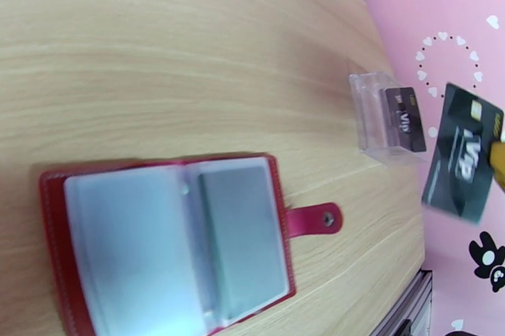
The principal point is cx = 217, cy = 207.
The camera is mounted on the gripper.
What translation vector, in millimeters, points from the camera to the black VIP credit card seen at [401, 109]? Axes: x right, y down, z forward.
[230, -125, 318]
